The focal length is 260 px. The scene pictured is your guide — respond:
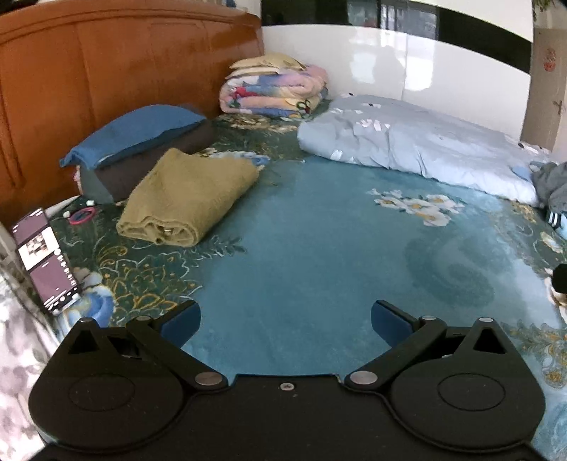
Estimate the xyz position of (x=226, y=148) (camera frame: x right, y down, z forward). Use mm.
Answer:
(-192, -272, 776)

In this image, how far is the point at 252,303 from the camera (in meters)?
0.32

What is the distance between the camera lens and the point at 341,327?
0.29m

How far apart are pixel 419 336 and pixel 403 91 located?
1.97m

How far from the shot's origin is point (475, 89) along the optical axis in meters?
1.32

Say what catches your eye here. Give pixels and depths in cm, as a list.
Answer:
- headboard [106, 71]: 51.4 cm
- blue pillow [133, 133]: 53.7 cm

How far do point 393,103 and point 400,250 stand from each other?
1236 mm

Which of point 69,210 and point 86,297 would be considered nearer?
point 86,297

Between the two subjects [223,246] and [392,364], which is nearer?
[392,364]

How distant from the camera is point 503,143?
0.91 meters

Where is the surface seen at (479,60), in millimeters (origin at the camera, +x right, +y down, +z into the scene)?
(1350, -1245, 1179)

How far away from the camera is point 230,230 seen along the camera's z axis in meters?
0.44

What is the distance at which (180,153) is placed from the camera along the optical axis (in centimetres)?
56.0

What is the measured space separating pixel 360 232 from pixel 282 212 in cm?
14.8

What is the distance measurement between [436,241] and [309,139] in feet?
1.37

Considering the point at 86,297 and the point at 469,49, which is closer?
the point at 86,297

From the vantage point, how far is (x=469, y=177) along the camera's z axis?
571 mm

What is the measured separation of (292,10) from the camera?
4.628 feet
